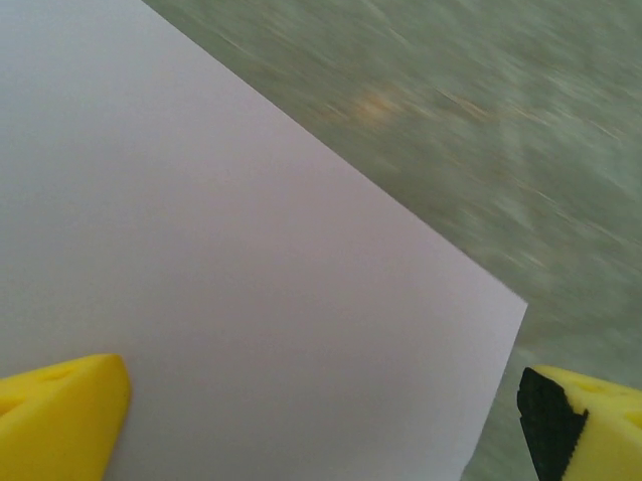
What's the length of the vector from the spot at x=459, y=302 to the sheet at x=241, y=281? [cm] My estimate is 7.4 cm.
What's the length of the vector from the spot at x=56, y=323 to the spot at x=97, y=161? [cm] My estimate is 4.2 cm.
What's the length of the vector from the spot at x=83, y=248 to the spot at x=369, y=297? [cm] My estimate is 8.1 cm.
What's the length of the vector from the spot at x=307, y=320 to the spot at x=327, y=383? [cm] My estimate is 1.9 cm.
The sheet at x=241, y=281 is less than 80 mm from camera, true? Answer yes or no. no
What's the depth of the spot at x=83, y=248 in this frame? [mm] Estimated at 99 mm.
